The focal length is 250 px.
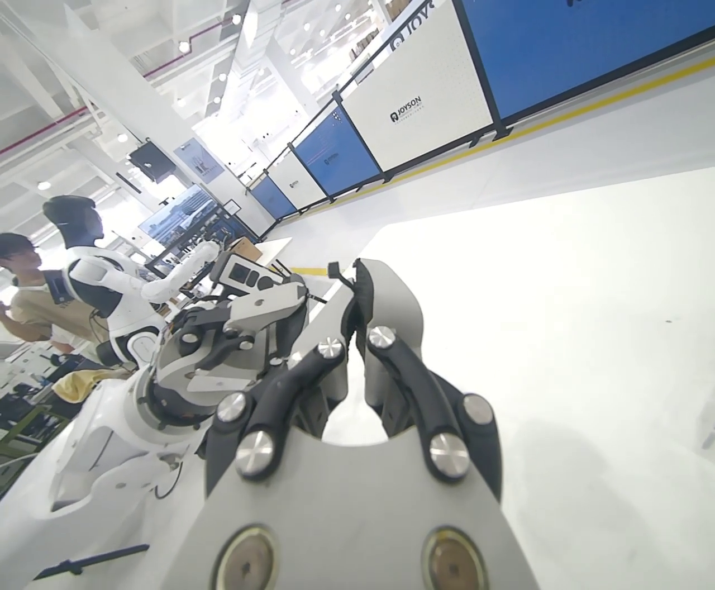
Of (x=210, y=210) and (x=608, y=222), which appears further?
(x=210, y=210)

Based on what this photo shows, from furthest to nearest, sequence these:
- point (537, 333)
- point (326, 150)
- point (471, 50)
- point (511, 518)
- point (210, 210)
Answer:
point (210, 210) → point (326, 150) → point (471, 50) → point (537, 333) → point (511, 518)

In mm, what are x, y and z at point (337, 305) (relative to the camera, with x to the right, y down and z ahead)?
(-16, 13, 111)

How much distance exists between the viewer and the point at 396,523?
5.0cm

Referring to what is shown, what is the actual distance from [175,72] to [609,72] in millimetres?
5584

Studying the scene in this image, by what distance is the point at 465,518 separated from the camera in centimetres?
5.1

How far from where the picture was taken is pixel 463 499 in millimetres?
53

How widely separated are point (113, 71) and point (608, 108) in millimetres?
5249

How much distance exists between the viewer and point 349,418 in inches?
13.56

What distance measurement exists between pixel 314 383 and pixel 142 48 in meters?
5.489

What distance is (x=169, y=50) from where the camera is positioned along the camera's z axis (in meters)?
3.770

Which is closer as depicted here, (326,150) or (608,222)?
(608,222)

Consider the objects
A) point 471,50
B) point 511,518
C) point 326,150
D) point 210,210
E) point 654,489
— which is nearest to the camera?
point 654,489

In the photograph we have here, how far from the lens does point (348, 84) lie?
259.4 centimetres

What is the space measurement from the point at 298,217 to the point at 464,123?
3357mm

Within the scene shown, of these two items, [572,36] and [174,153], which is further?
[174,153]

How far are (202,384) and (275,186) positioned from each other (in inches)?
195.21

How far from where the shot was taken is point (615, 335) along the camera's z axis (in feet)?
0.781

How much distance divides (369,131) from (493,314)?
3.040 meters

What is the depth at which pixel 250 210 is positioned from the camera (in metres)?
4.638

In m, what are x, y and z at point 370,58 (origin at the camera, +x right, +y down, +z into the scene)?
(-0.020, -2.006, 2.282)

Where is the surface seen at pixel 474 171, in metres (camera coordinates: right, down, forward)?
(0.846, -0.884, 2.061)

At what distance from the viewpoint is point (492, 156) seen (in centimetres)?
203.9
